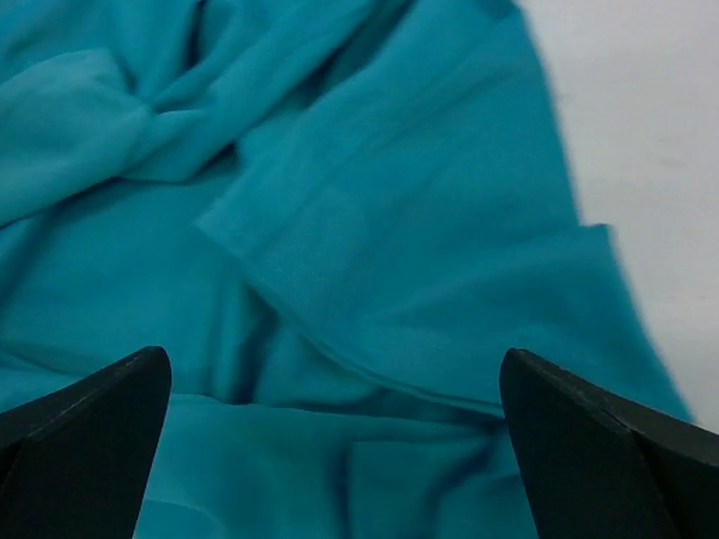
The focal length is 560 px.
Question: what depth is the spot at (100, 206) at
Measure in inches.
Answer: 9.3 inches.

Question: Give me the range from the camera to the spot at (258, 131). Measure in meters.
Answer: 0.215 meters.

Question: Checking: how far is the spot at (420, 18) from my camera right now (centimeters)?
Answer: 20.3 centimeters.

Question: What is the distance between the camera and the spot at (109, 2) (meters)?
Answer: 0.226 meters.

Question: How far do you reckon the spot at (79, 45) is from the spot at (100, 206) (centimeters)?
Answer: 6.9 centimeters.

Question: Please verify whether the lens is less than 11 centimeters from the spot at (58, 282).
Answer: No.

